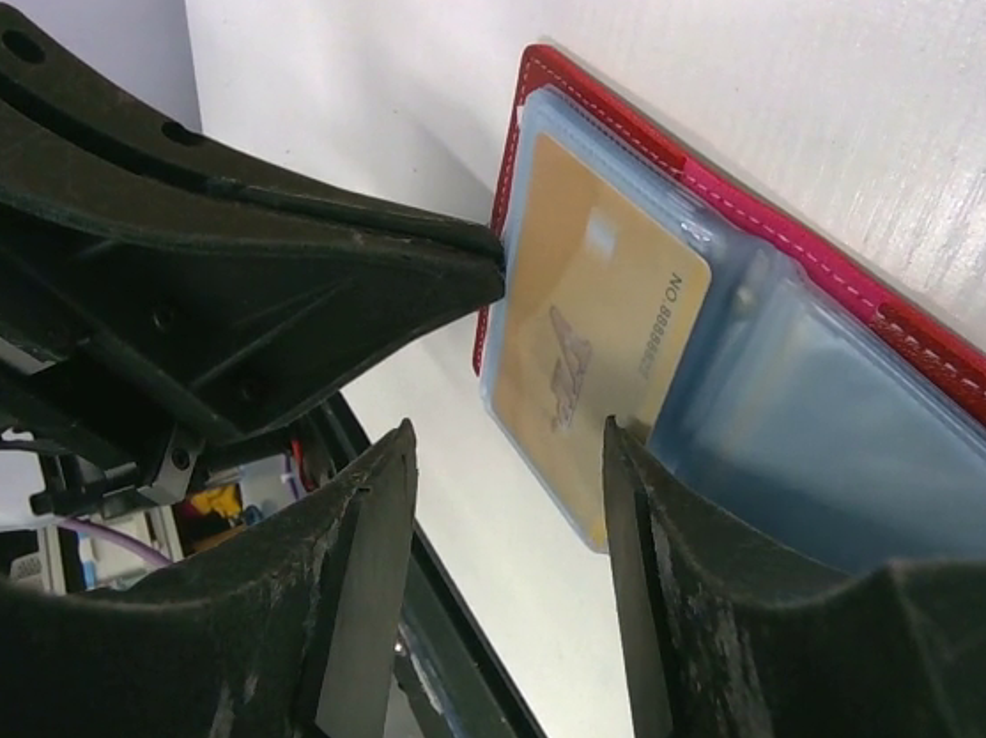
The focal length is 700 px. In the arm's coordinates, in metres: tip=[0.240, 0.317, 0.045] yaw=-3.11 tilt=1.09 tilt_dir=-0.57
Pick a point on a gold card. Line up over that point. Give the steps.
Gold card: at (606, 294)
Spot straight below the gripper: (589, 420)
Gap right in the picture ≈ 0.007 m
Gap up in the picture ≈ 0.032 m
Picture right, in the arm's axes = (cos(yaw), sin(yaw)) = (cos(-3.11), sin(-3.11)) = (-1.000, -0.032)
Picture up, in the arm's axes = (-sin(yaw), cos(yaw)) = (0.032, -1.000)
Move = gap right * picture right + gap up * picture up = 0.007 * (-1.000, -0.032) + 0.032 * (0.032, -1.000) = (-0.006, -0.032) m
New position = tip + move = (0.240, 0.317) + (-0.006, -0.032) = (0.234, 0.285) m
Distance to move = sqrt((-0.006)^2 + (-0.032)^2) = 0.033 m
Already lined up (within 0.02 m)? 0.033 >= 0.02, so no
